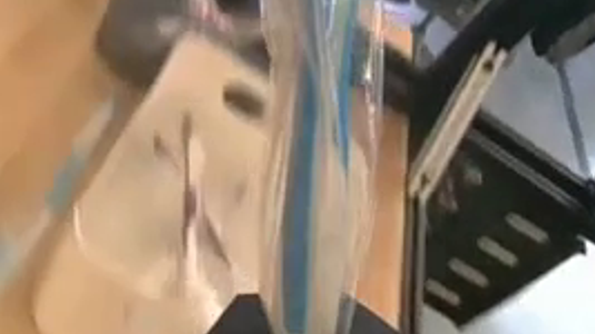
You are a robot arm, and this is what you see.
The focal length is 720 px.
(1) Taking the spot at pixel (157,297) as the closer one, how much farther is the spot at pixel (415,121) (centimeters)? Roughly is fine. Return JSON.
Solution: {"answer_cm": 33}
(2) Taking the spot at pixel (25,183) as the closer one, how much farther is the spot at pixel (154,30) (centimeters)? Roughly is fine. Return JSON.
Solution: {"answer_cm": 8}
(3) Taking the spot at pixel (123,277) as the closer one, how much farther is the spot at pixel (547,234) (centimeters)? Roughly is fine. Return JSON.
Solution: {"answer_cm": 37}
